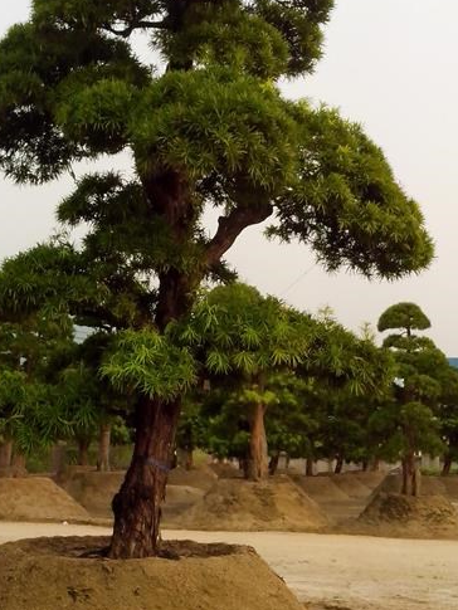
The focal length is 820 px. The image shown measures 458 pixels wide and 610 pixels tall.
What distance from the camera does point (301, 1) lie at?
6.28m

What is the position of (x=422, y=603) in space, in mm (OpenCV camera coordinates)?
(1949, 2999, 8582)

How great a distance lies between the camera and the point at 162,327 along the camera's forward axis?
17.7 feet

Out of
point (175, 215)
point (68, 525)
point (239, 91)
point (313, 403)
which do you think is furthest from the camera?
point (313, 403)

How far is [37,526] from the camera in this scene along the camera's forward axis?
16591 millimetres

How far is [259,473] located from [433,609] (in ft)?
35.1

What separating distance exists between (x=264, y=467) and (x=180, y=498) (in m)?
5.59

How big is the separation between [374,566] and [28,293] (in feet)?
25.7

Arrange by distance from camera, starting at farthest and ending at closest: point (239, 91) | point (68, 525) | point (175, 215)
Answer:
point (68, 525)
point (175, 215)
point (239, 91)

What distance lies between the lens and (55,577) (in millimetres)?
4752

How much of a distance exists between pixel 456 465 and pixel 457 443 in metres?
13.0

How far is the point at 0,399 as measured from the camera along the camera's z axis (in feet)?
16.7

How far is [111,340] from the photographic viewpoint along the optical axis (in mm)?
5499

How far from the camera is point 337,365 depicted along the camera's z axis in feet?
17.6

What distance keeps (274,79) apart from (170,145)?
4.85 feet

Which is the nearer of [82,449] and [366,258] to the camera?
[366,258]

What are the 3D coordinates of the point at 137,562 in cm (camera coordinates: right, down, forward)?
(-52, 147, 484)

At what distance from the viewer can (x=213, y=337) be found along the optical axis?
4.83m

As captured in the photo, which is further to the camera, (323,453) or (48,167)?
(323,453)

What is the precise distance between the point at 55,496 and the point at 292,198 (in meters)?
14.7

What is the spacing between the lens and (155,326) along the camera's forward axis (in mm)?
5377

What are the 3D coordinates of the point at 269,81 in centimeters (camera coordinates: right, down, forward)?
(27, -148, 535)

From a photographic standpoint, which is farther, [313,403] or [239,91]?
[313,403]
